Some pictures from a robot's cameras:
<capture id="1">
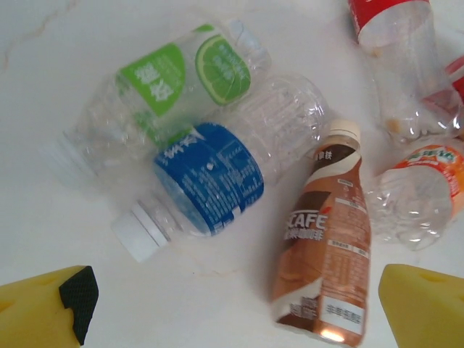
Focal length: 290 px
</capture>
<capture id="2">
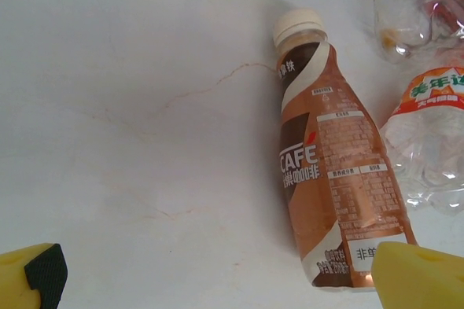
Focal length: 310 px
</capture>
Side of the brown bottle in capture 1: right.
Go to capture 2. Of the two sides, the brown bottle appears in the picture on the right.
